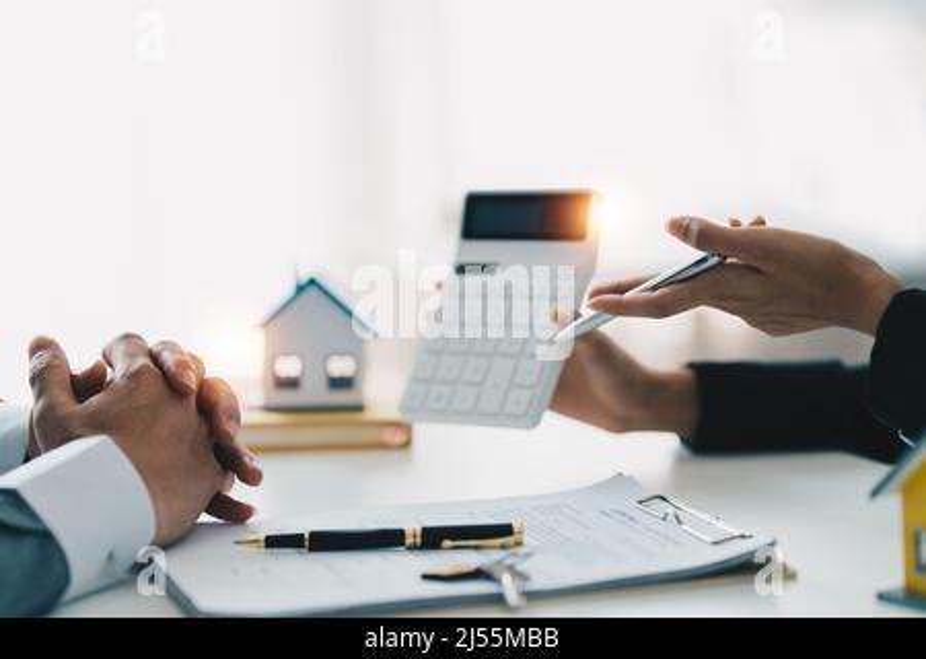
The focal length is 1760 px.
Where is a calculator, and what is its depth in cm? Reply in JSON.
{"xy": [499, 334], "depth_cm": 116.3}
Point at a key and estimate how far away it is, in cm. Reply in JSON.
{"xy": [490, 571], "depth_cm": 76.6}
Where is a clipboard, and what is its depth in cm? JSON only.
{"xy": [394, 577], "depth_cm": 76.4}
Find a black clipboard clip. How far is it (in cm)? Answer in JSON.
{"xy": [690, 519], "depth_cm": 84.7}
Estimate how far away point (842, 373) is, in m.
1.16
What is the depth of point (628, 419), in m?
1.16
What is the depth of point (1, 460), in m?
0.93
